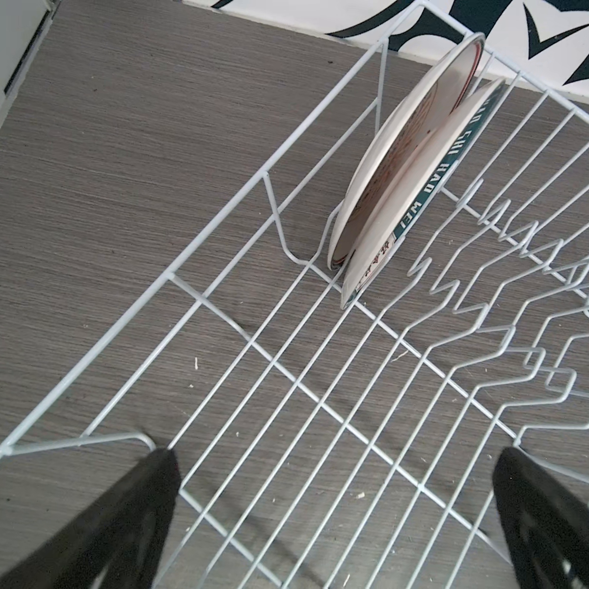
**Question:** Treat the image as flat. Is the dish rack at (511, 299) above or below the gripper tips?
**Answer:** above

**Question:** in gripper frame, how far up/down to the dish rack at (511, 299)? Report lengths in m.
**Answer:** down by 0.076m

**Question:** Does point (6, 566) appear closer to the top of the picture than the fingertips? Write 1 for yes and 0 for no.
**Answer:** 0

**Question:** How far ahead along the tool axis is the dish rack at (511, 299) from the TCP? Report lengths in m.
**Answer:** ~0.228m

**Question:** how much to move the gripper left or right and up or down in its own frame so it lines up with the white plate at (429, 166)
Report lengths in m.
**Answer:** right by 0.051m and up by 0.062m

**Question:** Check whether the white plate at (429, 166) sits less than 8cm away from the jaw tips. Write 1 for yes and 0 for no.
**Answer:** 0

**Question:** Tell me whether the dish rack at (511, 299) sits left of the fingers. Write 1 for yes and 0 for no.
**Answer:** 0

